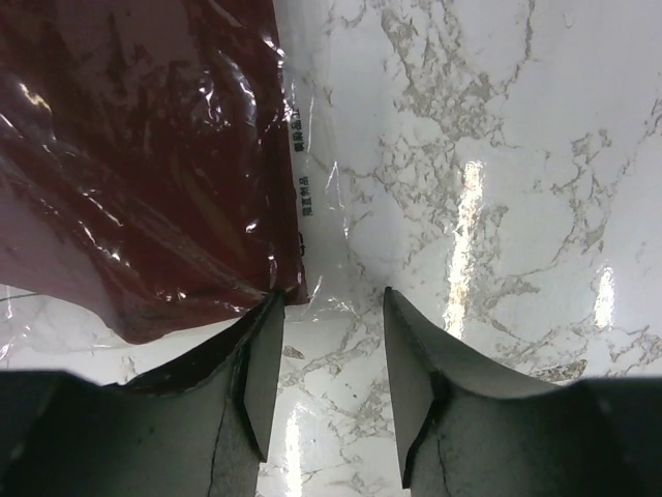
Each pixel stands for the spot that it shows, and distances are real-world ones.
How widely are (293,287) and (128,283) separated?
0.058m

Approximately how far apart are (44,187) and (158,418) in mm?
118

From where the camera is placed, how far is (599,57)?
0.120m

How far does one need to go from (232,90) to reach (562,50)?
3.92 inches

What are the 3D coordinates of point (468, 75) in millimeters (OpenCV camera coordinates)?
(40, -53, 123)

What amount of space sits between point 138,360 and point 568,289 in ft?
0.567

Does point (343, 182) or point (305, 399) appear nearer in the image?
point (343, 182)

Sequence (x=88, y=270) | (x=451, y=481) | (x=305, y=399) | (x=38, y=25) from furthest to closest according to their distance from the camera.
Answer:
(x=305, y=399) → (x=88, y=270) → (x=38, y=25) → (x=451, y=481)

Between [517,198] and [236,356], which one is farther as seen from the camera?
[517,198]

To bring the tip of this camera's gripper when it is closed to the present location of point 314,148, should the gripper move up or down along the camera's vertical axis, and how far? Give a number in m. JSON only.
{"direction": "up", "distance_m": 0.052}

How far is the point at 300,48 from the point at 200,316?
0.099 m

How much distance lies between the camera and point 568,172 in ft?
0.436

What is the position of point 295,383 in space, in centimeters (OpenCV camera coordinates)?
(-1.7, 5.6, 17.0)

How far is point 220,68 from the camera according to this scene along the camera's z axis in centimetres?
12.1

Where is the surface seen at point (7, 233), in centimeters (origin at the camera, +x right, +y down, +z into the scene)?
(-11.3, -0.6, 13.7)

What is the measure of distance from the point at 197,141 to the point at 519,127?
103 mm

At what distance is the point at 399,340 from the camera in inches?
4.36

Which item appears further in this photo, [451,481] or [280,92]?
[280,92]

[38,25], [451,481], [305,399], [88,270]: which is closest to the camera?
[451,481]

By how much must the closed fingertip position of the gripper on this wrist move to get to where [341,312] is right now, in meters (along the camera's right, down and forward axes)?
(0.004, 0.005, 0.007)

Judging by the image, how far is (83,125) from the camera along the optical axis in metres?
0.126

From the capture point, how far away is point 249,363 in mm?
92

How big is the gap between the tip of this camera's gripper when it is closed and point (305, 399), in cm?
5.2

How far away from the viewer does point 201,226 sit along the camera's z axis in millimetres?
139

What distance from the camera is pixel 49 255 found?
140mm

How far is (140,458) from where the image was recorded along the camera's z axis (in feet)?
0.161

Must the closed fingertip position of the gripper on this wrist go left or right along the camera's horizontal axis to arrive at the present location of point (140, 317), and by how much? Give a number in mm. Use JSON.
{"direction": "left", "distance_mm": 71}
